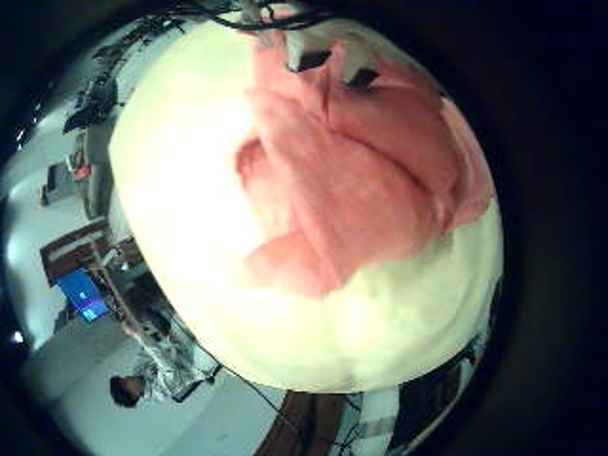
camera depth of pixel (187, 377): 840 mm
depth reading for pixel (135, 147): 162 mm
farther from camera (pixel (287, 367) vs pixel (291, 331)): pixel (287, 367)
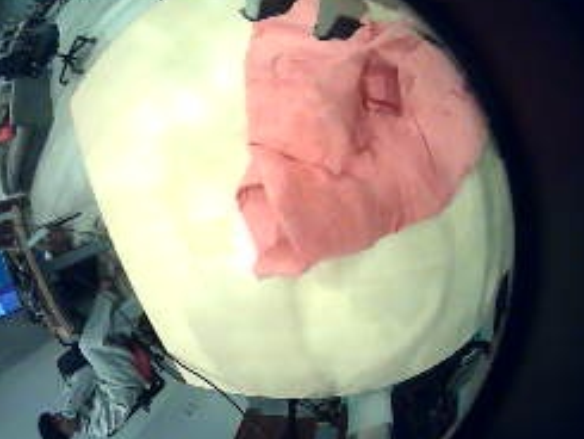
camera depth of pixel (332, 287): 223 mm
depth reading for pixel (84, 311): 660 mm
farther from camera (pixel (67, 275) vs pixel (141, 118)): pixel (67, 275)
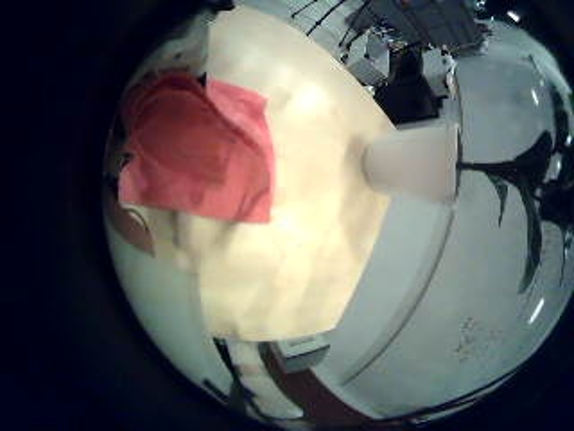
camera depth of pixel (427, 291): 541 mm
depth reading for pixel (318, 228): 279 mm
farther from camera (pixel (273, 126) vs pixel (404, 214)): pixel (404, 214)
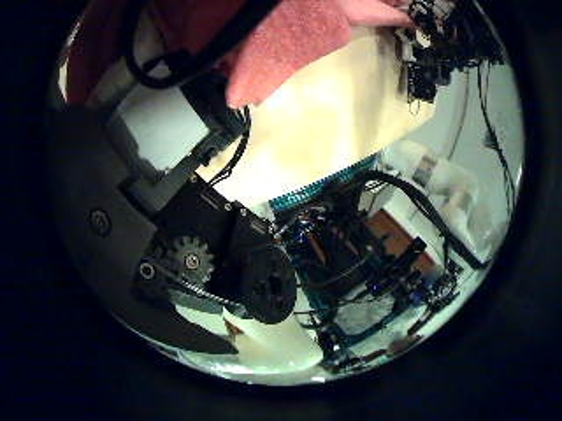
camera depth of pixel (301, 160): 187 mm
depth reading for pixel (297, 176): 198 mm
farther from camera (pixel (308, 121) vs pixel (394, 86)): pixel (394, 86)
